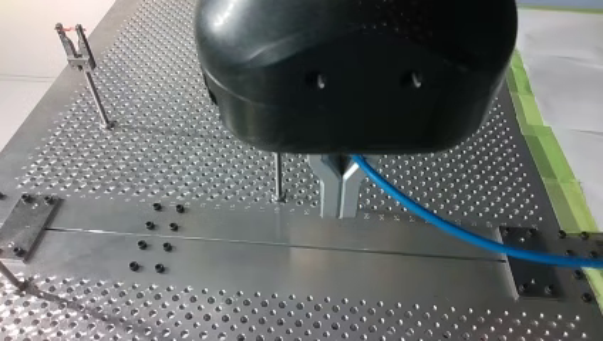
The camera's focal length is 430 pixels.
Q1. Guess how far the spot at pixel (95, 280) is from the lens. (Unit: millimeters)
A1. 499 mm

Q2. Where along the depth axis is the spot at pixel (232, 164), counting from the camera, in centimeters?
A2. 63.4 cm

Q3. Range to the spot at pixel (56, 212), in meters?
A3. 0.562 m

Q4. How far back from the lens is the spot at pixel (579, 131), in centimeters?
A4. 70.1 cm

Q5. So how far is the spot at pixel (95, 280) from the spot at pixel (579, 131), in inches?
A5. 29.1 in

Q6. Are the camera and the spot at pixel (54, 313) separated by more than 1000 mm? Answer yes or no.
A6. no

